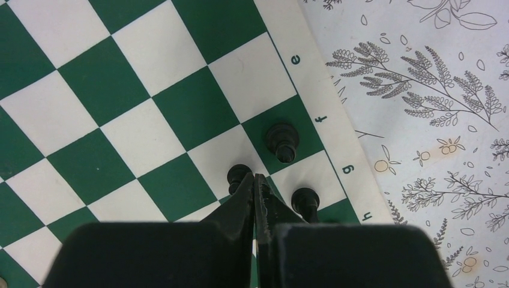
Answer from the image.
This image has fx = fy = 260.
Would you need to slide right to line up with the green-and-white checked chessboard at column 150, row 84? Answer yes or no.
No
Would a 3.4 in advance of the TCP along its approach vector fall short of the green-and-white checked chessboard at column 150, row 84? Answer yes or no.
No
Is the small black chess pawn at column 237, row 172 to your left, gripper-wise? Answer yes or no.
Yes
